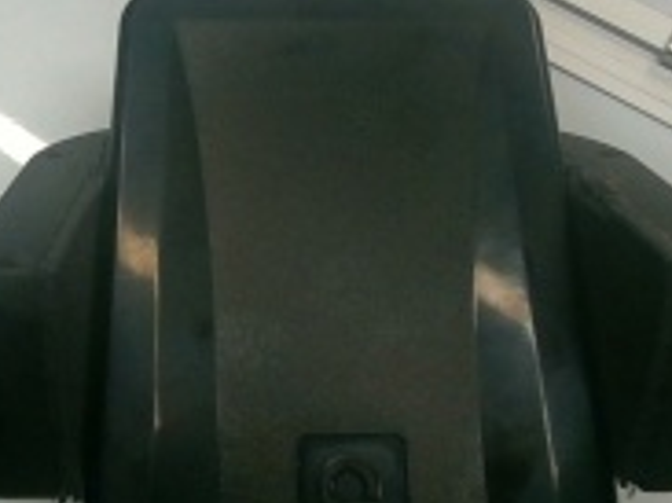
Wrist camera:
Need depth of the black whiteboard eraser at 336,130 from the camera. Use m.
Approx. 0.08 m
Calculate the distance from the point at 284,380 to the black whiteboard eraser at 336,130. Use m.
Approx. 0.03 m
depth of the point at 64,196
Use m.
Approx. 0.08 m
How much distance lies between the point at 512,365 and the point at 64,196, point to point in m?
Approx. 0.05 m
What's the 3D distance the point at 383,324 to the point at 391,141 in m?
Approx. 0.02 m
